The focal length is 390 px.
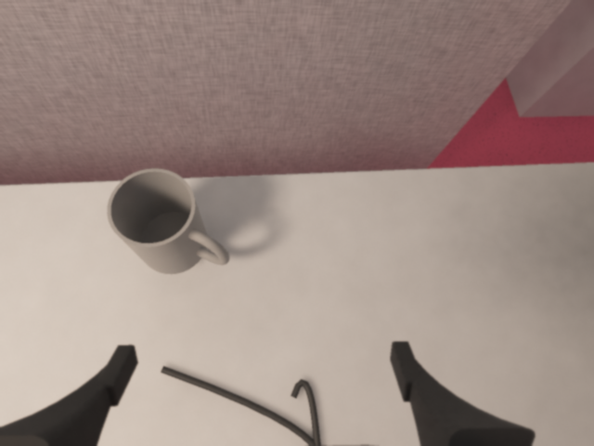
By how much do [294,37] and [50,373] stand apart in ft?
1.778

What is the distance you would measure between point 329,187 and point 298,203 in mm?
44

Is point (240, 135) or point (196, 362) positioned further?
point (240, 135)

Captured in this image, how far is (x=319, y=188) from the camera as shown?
47.0cm

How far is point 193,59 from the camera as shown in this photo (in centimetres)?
63.0

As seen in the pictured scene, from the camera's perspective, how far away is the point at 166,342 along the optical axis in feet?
1.286

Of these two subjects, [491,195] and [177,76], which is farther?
[177,76]

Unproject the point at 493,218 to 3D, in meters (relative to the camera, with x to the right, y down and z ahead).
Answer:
(0.241, -0.005, 0.481)

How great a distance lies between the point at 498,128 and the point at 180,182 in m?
1.370

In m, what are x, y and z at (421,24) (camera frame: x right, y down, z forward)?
(0.194, -0.308, 0.607)

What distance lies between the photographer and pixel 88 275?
1.335 ft

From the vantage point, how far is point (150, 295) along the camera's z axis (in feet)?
1.332

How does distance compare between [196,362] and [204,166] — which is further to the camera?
[204,166]

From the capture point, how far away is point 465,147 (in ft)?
4.454

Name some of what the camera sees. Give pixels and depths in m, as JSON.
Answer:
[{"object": "mug", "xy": [159, 218], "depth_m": 0.432}]

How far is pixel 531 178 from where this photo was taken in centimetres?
50.7

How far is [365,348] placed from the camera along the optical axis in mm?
410

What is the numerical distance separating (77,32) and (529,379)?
0.728 metres
